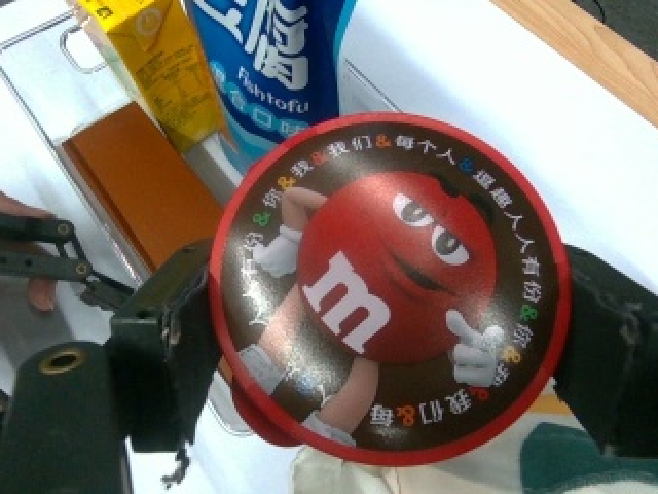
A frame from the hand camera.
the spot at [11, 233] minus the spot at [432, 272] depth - 13.5 cm
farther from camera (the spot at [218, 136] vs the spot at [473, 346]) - The spot at [218, 136]
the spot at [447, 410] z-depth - 7.7 cm
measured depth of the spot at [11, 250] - 22.8 cm
